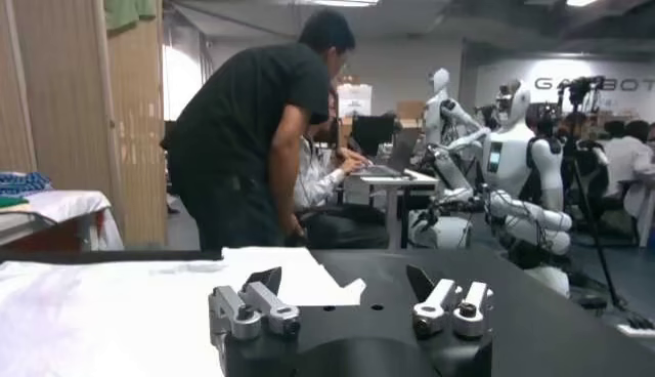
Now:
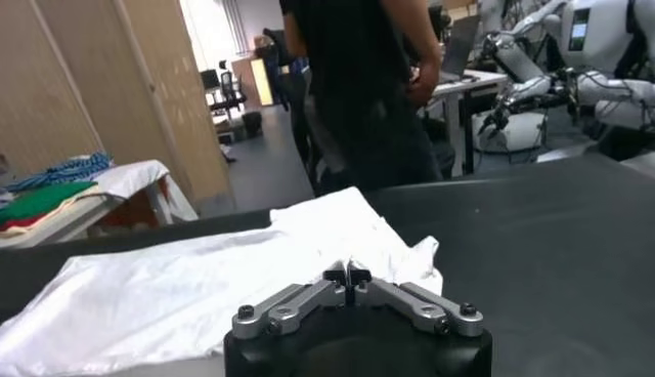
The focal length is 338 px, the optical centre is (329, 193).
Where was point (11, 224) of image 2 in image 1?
out of view
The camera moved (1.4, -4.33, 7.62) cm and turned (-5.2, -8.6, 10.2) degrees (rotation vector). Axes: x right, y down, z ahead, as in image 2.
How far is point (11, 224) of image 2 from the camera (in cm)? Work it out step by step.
Match in image 1: out of view, so can't triangulate
Depth ≈ 78.0 cm
